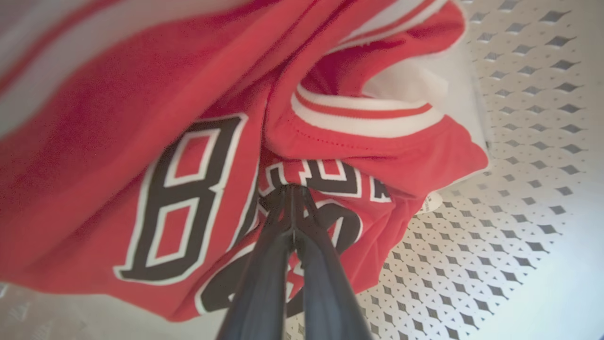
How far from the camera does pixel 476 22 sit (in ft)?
0.667

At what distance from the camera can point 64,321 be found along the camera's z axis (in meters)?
0.165
